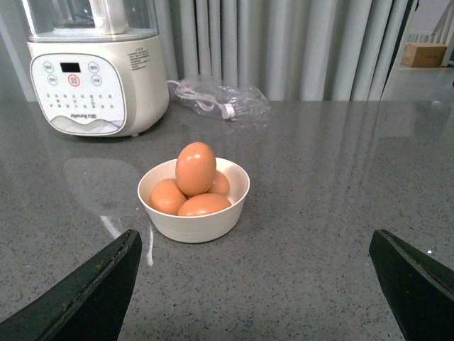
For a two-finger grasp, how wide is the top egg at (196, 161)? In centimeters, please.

4.1 cm

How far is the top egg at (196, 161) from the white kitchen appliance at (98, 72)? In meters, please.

0.258 m

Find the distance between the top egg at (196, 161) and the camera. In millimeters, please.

280 mm

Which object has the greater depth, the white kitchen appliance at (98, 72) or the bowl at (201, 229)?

the white kitchen appliance

